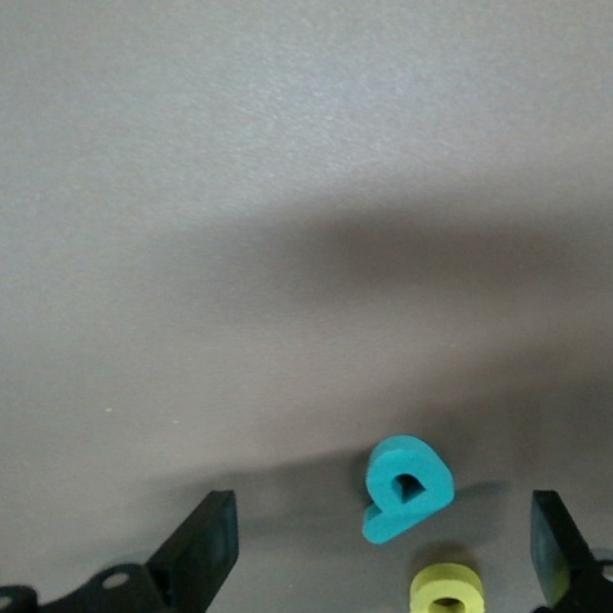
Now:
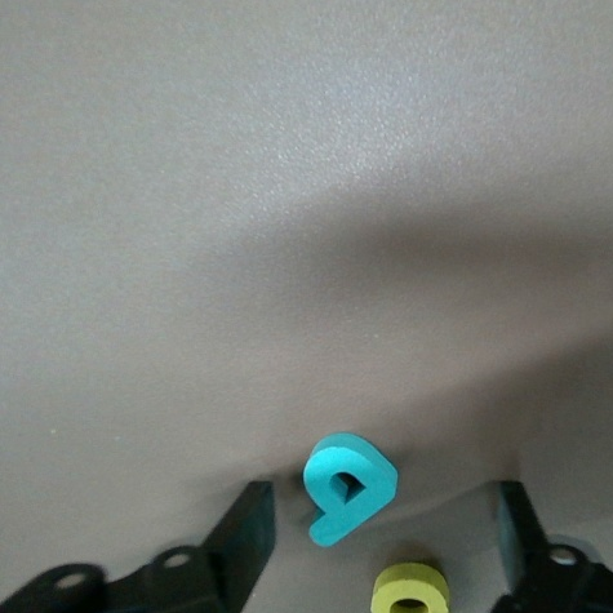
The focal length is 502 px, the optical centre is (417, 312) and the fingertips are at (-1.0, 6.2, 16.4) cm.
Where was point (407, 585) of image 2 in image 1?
[447, 584]
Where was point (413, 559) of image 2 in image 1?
[452, 559]
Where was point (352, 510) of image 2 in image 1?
[410, 510]
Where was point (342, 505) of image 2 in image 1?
[400, 505]
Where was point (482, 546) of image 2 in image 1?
[515, 550]
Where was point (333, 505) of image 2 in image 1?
[391, 504]
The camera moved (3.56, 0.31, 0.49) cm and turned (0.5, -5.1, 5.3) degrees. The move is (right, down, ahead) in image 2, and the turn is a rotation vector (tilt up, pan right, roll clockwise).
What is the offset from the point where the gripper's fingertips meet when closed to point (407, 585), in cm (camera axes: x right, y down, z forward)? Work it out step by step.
Same point in image 1: (447, 584)
Lens distortion: small
Without the rotation = (447, 584) rotated by (-0.5, 5.1, -5.3) degrees = (518, 587)
Parallax in x = 518 - 407 = 111 px
Pixels from centre = 518 - 417 = 101 px
Depth = (focal length * move right - pixels from centre * move ahead) / parallax = (502 * 3.56 - 101 * 0.49) / 111 = (1787.12 - 49.49) / 111 = 1737.63 / 111 = 15.7 cm
Right of the camera = (x - centre x) * depth / focal length = (407 - 417) * 15.7 / 502 = -0.3 cm
Down from the camera = (y - centre y) * depth / focal length = (585 - 312) * 15.7 / 502 = 8.5 cm
Offset = (right, down, depth) - fingertips = (-0.3, 8.5, 15.7) - (-1.0, 6.2, 16.4) = (0.7, 2.3, -0.7) cm
If I closed now, would that point be between the fingertips? no
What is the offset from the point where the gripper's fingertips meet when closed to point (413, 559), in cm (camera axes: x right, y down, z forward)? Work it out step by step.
Same point in image 1: (452, 559)
Lens distortion: small
Without the rotation = (452, 559) rotated by (-0.5, 5.1, -5.3) degrees = (521, 561)
Parallax in x = 521 - 413 = 108 px
Pixels from centre = 521 - 417 = 104 px
Depth = (focal length * move right - pixels from centre * move ahead) / parallax = (502 * 3.56 - 104 * 0.49) / 108 = (1787.12 - 50.96) / 108 = 1736.16 / 108 = 16.1 cm
Right of the camera = (x - centre x) * depth / focal length = (413 - 417) * 16.1 / 502 = -0.1 cm
Down from the camera = (y - centre y) * depth / focal length = (559 - 312) * 16.1 / 502 = 7.9 cm
Offset = (right, down, depth) - fingertips = (-0.1, 7.9, 16.1) - (-1.0, 6.2, 16.4) = (0.9, 1.7, -0.3) cm
If I closed now, would that point be between the fingertips? maybe
